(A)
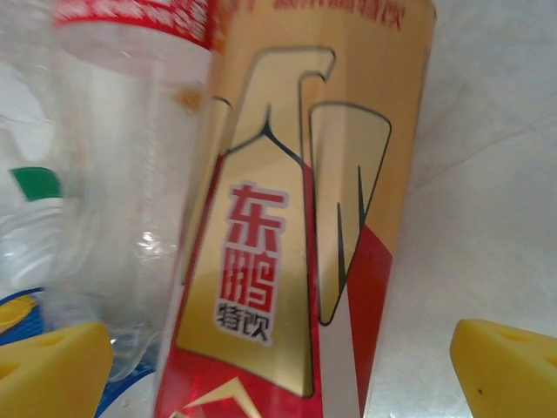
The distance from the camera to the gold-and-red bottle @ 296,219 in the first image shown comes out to 3.0 inches.
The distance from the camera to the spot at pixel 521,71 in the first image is 4.5 inches.
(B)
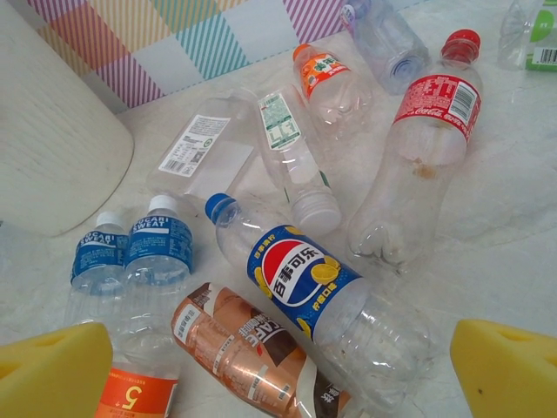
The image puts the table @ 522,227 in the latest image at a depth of 9.7 inches.
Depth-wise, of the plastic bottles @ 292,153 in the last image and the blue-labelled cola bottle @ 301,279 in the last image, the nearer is the blue-labelled cola bottle.
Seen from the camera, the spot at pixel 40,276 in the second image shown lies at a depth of 18.5 inches.
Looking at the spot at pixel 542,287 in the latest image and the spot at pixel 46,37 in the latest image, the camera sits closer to the spot at pixel 542,287 in the latest image.
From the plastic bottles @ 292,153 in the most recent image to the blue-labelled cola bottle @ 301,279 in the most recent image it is 4.9 inches.
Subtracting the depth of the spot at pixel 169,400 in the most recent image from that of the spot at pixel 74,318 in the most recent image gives 2.6 inches.
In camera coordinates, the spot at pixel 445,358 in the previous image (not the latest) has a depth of 5.0 inches.
